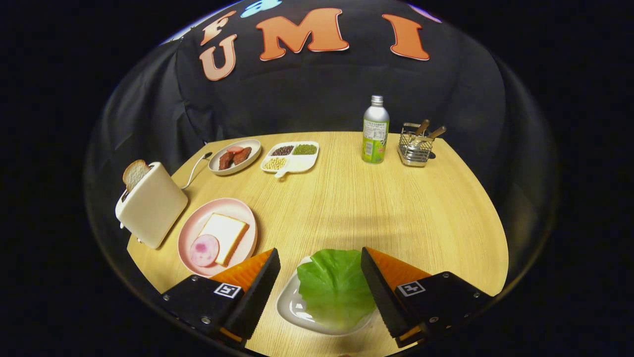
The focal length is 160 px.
[request] Q: distance between the pink plate at pixel (190, 230) and the green bottle at pixel (375, 130), in centimetres?
[reply] 49.3 cm
[request] Using depth, how far is the spot at (301, 171) from the spot at (287, 126), in centimetres?
[reply] 45.4 cm
[request] How far from the camera would you say the spot at (301, 171) is, in centimetres?
[reply] 40.7 cm
[request] Report the depth value at the green bottle at pixel (375, 130). I need it in centimetres.
[reply] 33.6 cm
[request] Could you check if the pink plate at pixel (190, 230) is closer to the camera than 10 cm? True or false?
[reply] false
[request] Who is nearer to the camera, the spot at (287, 126) or the spot at (439, 156)?
[reply] the spot at (439, 156)
